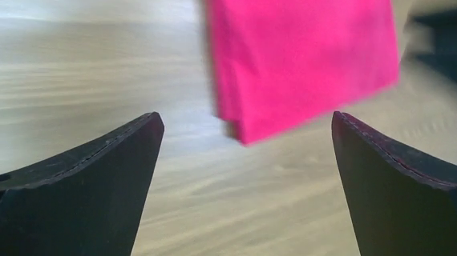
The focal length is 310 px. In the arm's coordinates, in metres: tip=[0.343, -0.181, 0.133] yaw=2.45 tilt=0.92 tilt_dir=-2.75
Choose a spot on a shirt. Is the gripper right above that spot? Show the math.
Shirt: pixel (301, 8)
Going straight down, the gripper lands at: (173, 90)
Gap right in the picture ≈ 0.115 m
Gap up in the picture ≈ 0.069 m
Picture right, in the arm's axes = (cos(yaw), sin(yaw)) = (cos(2.45), sin(2.45)) = (-0.770, 0.638)
Picture up, in the arm's axes = (-sin(yaw), cos(yaw)) = (-0.638, -0.770)
Move = gap right × picture right + gap up × picture up = 0.115 × (-0.770, 0.638) + 0.069 × (-0.638, -0.770) = (-0.133, 0.020) m
New position = tip + move = (0.343, -0.181) + (-0.133, 0.020) = (0.210, -0.161) m
Length of the move = √((-0.133)² + 0.020²) = 0.134 m
Lined up (within 0.02 m)? 0.134 ≥ 0.02, so no
